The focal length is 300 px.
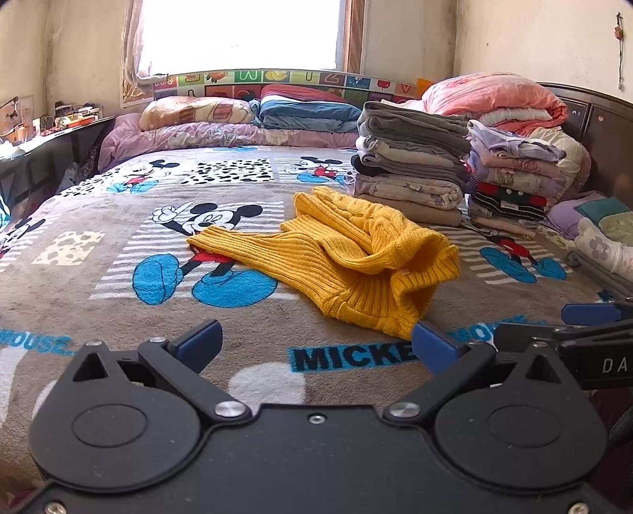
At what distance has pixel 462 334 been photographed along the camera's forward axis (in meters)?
0.33

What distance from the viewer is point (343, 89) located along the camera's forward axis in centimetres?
166.1

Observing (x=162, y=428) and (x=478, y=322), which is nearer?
(x=162, y=428)

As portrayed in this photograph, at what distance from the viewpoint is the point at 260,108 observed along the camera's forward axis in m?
1.33

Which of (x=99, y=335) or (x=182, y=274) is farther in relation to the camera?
(x=182, y=274)

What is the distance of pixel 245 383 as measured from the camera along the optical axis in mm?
254

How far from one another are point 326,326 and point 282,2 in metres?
2.06

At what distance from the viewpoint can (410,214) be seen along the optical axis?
24.01 inches

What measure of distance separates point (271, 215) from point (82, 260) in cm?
38.1

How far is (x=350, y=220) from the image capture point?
49.7cm

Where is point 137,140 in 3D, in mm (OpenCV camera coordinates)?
(-900, -570, 1185)

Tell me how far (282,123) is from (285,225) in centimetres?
97.5

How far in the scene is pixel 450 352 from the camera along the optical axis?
95mm

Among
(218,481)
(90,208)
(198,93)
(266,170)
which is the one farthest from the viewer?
(198,93)

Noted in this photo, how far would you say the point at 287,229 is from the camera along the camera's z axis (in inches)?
20.41

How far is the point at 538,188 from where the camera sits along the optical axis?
1.727ft

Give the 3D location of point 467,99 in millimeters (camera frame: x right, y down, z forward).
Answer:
(573, -596, 915)

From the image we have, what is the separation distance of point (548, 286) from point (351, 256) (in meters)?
0.38

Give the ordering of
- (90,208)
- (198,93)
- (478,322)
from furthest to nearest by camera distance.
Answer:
(198,93) → (90,208) → (478,322)

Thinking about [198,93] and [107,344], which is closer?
[107,344]

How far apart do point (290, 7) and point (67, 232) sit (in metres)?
1.89

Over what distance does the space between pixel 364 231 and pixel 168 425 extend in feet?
1.43

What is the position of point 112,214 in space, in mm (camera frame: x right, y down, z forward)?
(-484, -95, 567)
